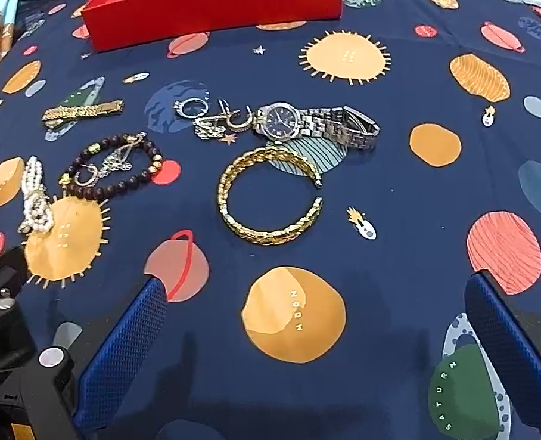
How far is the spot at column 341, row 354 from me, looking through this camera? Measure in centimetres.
It's 15.5 centimetres away.
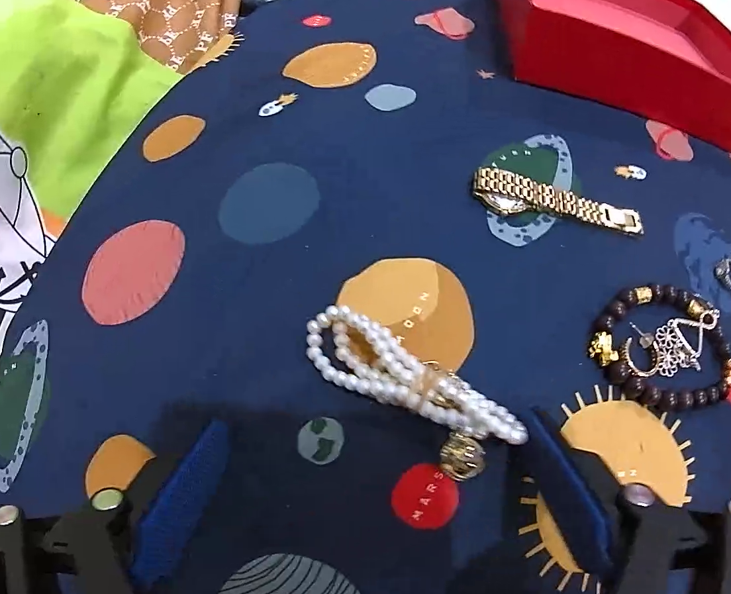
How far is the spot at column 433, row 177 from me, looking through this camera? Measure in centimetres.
It's 16.0 centimetres away.
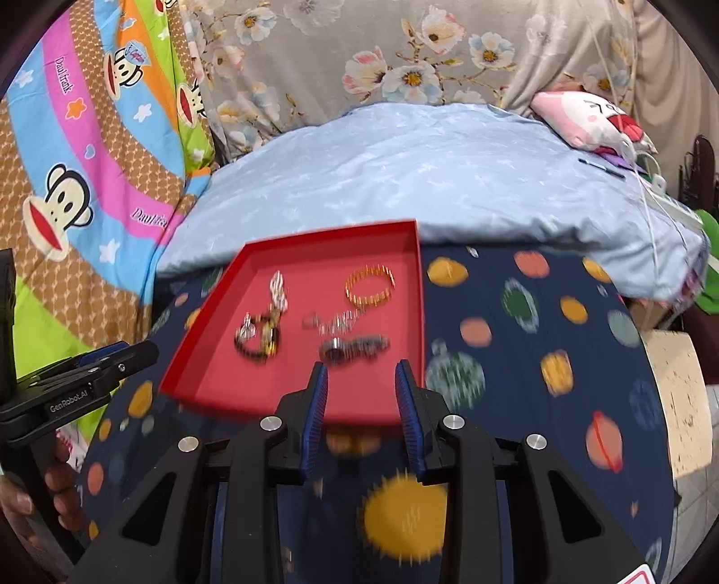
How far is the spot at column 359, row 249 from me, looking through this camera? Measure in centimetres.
It's 35.7 centimetres away.
